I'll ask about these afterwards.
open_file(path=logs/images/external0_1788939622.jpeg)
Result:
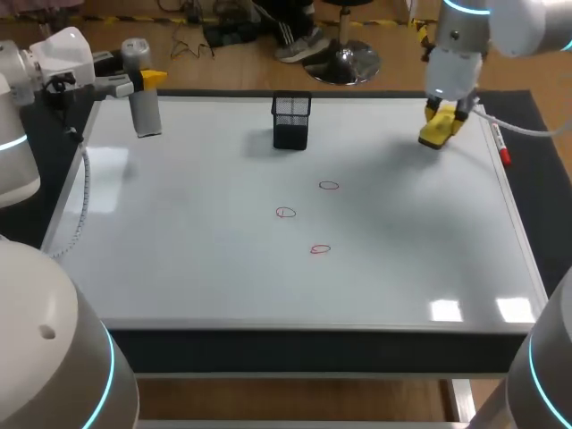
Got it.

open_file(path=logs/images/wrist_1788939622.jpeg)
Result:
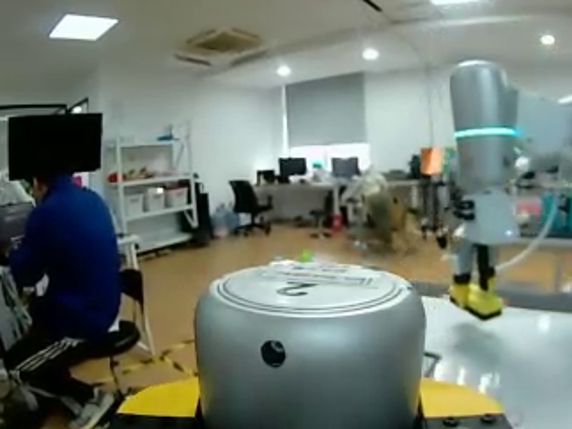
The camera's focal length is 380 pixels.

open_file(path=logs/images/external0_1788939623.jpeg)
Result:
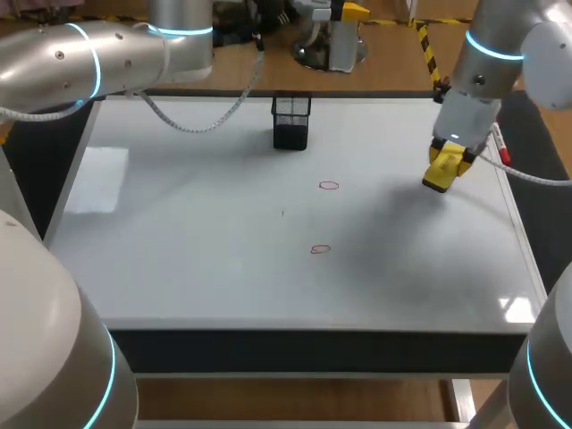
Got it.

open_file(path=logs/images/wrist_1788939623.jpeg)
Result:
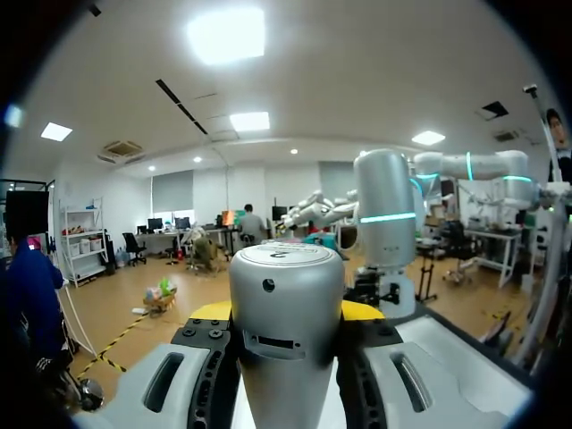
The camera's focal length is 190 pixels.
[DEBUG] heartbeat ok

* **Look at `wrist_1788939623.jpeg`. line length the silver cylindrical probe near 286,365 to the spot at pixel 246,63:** 2.16 metres
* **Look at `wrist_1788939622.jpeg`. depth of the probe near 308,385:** 0.06 metres
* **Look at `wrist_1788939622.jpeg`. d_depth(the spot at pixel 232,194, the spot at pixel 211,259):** 1.40 metres
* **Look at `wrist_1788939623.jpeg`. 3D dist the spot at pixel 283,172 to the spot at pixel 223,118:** 2.46 metres
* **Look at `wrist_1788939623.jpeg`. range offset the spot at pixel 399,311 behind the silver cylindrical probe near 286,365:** 0.18 metres
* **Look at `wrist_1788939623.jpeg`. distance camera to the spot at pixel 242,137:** 3.39 metres
